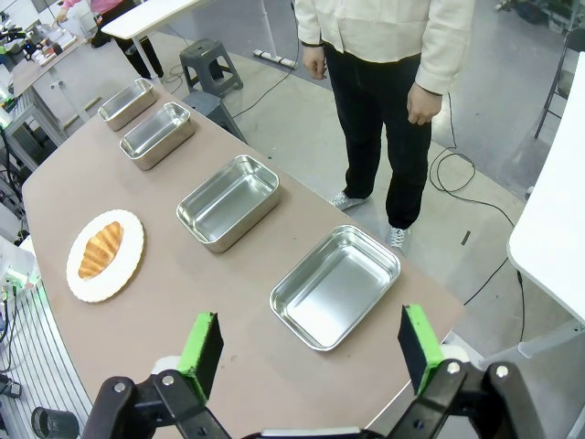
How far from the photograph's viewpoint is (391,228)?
4.889 ft

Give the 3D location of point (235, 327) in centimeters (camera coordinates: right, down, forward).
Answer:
(-9.5, 16.7, 52.1)

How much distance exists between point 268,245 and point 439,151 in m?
1.524

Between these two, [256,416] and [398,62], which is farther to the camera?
[398,62]

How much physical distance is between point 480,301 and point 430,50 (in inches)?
43.60

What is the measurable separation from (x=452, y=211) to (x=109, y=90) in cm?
305.6

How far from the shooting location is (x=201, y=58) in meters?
1.935

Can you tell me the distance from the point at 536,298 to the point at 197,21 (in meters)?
4.245

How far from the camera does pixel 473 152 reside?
1.704 m

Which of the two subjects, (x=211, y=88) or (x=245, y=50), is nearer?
(x=211, y=88)

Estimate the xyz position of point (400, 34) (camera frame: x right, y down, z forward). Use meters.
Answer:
(0.251, -0.448, 0.656)

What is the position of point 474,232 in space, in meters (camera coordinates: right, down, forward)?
(0.887, 0.033, 1.452)

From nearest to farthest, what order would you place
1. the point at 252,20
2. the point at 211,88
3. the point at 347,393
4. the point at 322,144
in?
the point at 347,393 → the point at 322,144 → the point at 211,88 → the point at 252,20

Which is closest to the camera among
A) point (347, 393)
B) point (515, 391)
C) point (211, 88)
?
point (515, 391)

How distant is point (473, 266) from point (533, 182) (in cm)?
70.8

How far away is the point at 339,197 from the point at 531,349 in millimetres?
1153

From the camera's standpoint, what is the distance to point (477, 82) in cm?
201.9

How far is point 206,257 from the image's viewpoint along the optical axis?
23.71 inches

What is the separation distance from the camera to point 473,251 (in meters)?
1.408

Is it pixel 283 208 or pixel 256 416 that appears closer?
pixel 256 416

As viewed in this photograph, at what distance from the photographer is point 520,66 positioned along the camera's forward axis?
82.00 inches

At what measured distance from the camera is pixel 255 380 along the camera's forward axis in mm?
470

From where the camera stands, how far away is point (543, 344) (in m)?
0.646
